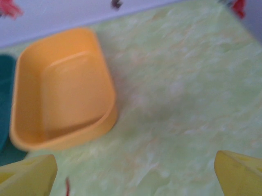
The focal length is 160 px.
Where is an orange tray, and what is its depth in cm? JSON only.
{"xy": [61, 89], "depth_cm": 33.8}
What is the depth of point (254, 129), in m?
0.245
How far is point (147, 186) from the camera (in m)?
0.227
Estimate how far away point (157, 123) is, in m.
0.274
